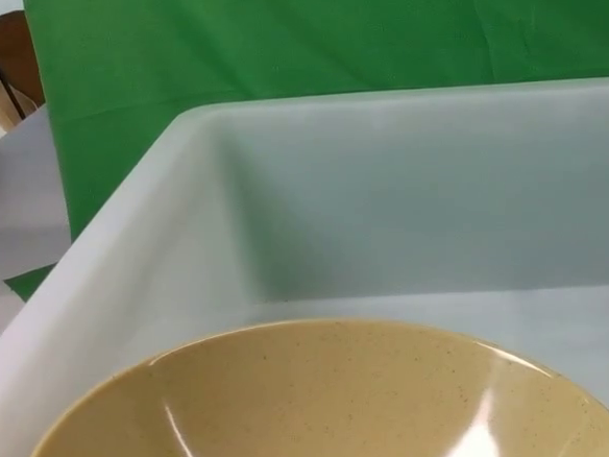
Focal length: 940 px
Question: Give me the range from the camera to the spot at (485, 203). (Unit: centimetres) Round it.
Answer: 64

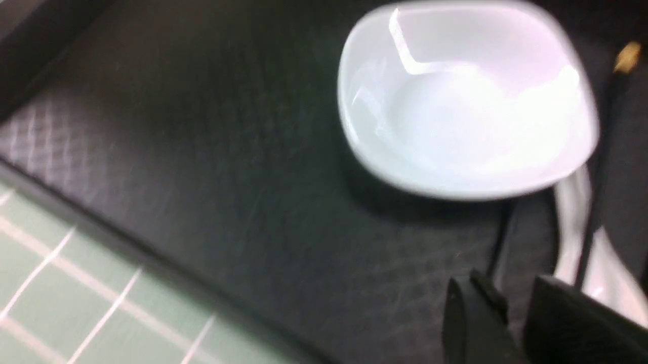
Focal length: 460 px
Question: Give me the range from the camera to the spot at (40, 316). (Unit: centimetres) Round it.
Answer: 24

